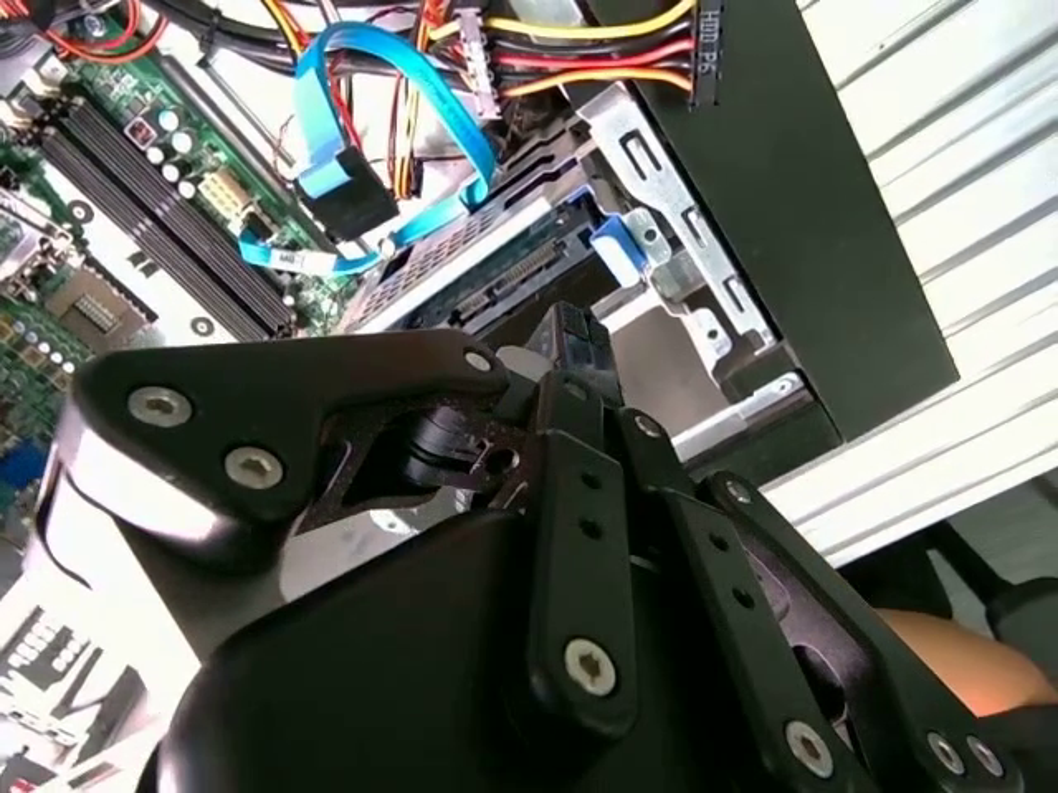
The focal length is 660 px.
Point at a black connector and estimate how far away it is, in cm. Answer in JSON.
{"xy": [361, 205], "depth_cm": 12.4}
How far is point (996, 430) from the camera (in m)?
0.401
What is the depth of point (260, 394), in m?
0.082
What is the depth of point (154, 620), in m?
0.067
